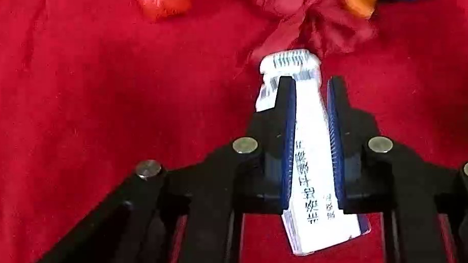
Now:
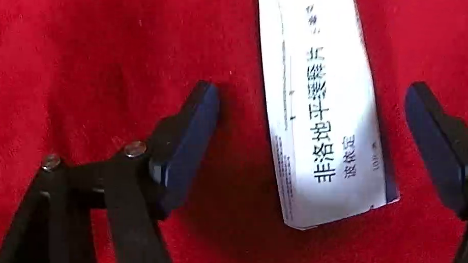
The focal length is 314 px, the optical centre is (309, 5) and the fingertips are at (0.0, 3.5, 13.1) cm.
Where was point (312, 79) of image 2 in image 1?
[298, 161]
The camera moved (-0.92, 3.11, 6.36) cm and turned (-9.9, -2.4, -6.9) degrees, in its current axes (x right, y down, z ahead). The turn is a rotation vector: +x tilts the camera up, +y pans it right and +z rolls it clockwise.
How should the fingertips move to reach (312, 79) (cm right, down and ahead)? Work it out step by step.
Same point in image 1: (298, 161)
Lens distortion: too large to triangulate
Depth by eye ≈ 11.0 cm
Right of the camera = (x - centre x) × depth / focal length = (312 - 309) × 11.0 / 314 = 0.1 cm
Down from the camera = (y - centre y) × depth / focal length = (79 - 5) × 11.0 / 314 = 2.6 cm
From the fingertips = (right, down, depth) - fingertips = (0.1, 2.6, 11.0) - (0.0, 3.5, 13.1) = (0.1, -0.9, -2.1) cm
Between the fingers? maybe
